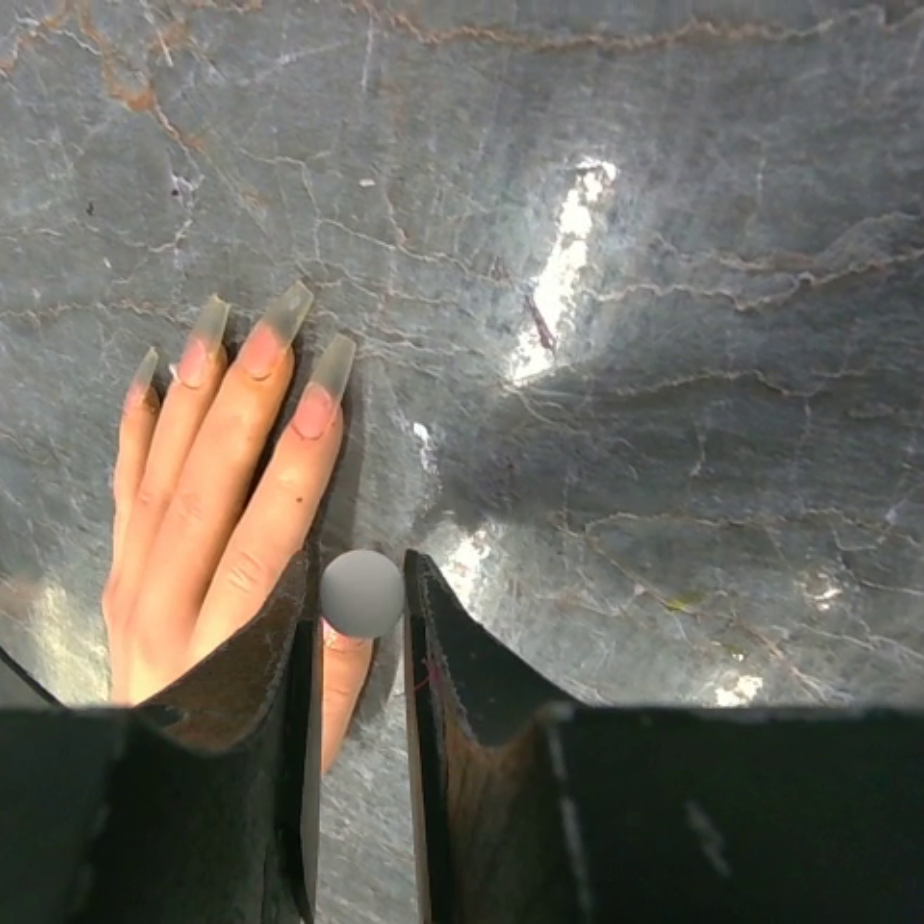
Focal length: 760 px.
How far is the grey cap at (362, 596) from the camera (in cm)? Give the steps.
Physical span ≈ 1.6 cm
Edges: (362, 549), (362, 638)
Apparent span = 638 − 549 = 89 px
Distance = focal length × physical span ÷ apparent span = 760 × 1.6 ÷ 89 = 13.7 cm
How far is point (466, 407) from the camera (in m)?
0.145
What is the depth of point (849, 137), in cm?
9.3
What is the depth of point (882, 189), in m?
0.093
